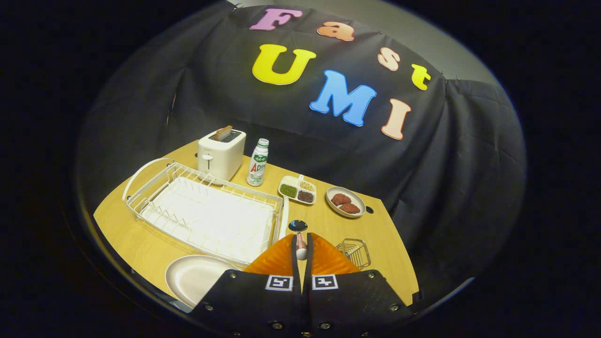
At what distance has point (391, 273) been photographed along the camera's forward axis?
1.162 feet

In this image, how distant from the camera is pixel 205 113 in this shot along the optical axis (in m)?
0.67

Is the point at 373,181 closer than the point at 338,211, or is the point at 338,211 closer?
the point at 338,211

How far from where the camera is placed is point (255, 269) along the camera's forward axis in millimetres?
75

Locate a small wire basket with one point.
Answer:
(355, 251)

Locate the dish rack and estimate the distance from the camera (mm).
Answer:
(201, 213), 345 mm

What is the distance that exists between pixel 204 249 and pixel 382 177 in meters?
1.04

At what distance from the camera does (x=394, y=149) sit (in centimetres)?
84.6

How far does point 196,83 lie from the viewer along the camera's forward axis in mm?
547

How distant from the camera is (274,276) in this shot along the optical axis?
0.07m

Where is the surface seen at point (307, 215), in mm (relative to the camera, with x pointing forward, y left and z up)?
(529, -15, -162)

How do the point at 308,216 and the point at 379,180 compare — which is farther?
the point at 379,180

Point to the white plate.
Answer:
(195, 278)

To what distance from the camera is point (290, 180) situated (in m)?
0.66

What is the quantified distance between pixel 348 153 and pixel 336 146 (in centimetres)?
8.3

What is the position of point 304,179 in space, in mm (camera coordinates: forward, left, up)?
(730, -4, -23)

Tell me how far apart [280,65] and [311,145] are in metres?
0.53

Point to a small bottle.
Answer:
(257, 163)

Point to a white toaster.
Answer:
(220, 154)

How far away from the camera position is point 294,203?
569 mm

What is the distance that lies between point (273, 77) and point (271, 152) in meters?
0.47

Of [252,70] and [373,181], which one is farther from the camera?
[373,181]

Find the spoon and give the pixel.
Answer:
[297, 227]
